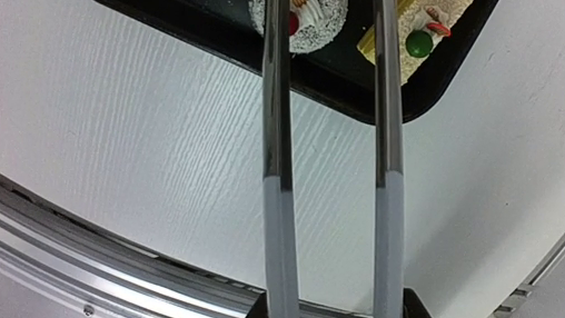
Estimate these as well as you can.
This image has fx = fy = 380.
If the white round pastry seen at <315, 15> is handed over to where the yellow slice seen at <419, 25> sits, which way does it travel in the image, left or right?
right
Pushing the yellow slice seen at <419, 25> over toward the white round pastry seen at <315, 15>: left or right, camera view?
left
